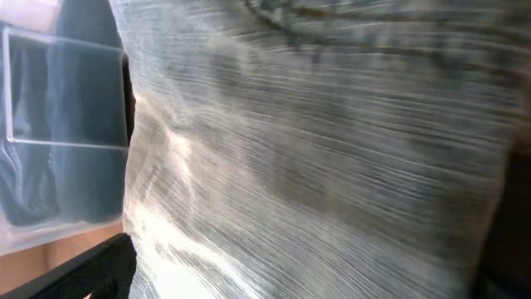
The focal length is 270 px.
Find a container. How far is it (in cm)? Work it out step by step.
Location: (63, 129)
Edges: (63, 37), (63, 237)
Size in the image = 237 - 37 = 200 px
Real size ≈ 17.7 cm
Distance from the camera = focal length · real size / size in the image = 270 · 17.7 / 200 = 23.9 cm
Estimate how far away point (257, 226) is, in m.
0.098
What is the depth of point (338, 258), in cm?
7.8
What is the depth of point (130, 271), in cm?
8.6
